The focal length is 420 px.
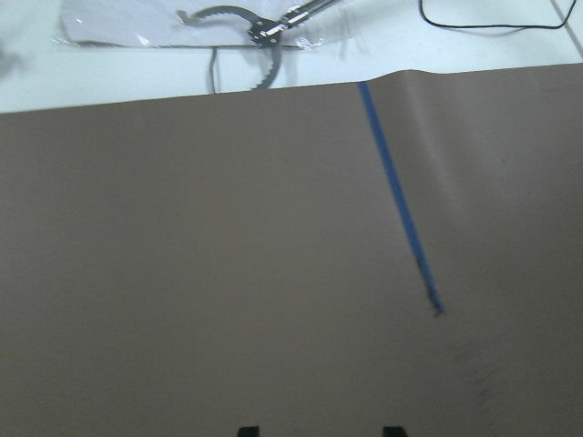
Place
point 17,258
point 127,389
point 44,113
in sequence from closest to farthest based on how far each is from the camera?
point 127,389 < point 17,258 < point 44,113

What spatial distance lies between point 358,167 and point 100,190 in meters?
0.24

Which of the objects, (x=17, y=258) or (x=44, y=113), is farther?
(x=44, y=113)

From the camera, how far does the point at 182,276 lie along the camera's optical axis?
14.23 inches

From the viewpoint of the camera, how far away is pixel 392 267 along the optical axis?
37.8 centimetres

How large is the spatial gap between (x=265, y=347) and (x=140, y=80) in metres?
0.40

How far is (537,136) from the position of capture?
1.465 feet

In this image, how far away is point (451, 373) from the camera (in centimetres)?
34.7

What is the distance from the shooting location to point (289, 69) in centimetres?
58.5

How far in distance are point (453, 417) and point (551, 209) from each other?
22.3cm

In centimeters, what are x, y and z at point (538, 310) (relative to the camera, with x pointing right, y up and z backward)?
(21.7, -7.9, -37.2)

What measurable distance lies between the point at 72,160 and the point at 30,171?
3.7 cm

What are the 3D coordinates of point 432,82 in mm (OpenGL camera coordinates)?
(153, 151, -462)

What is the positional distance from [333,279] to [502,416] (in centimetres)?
17.1

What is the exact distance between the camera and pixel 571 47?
64.3 centimetres

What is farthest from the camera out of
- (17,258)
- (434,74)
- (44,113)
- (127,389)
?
(434,74)

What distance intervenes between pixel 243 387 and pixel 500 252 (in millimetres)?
259

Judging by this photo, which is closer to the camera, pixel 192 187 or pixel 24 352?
pixel 24 352

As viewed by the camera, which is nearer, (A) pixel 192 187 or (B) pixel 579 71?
(A) pixel 192 187

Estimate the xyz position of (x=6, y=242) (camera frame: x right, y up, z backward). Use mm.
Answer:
(-244, -19, -361)

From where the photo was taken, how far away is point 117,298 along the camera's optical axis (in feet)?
1.15

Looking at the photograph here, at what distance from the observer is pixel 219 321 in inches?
13.75

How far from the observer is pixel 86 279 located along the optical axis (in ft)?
1.16
